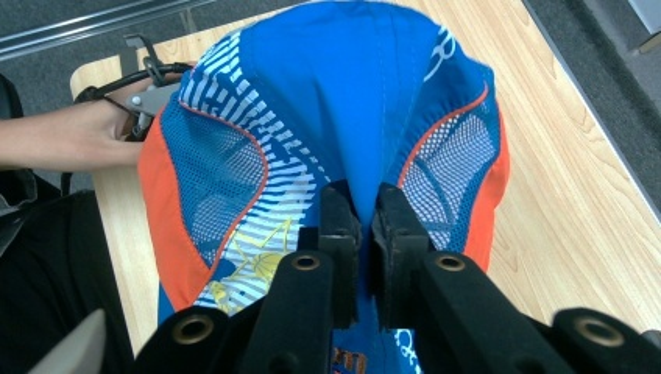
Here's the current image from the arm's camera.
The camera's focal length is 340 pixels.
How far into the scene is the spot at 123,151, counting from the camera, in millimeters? 286 mm
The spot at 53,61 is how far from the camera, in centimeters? 107.9 cm
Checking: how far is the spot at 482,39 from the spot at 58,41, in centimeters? 128.9 cm
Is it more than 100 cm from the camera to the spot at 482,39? No
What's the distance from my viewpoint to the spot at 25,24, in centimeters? 108.1 cm
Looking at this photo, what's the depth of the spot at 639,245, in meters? 0.394 m
